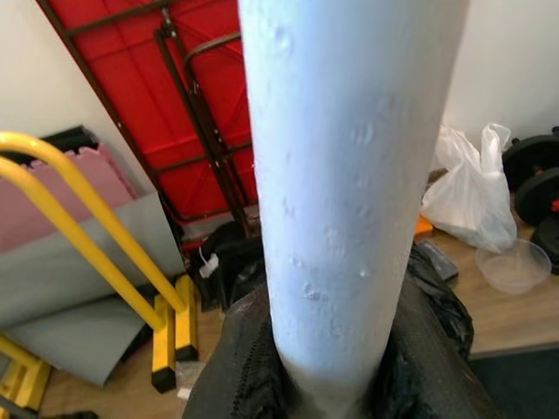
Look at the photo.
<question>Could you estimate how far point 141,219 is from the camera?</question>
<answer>Its depth is about 101.3 cm.</answer>
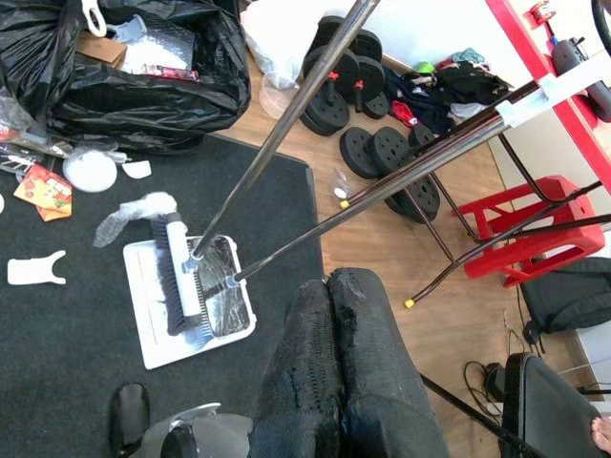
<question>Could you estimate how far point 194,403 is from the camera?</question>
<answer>Its depth is about 76.1 cm.</answer>
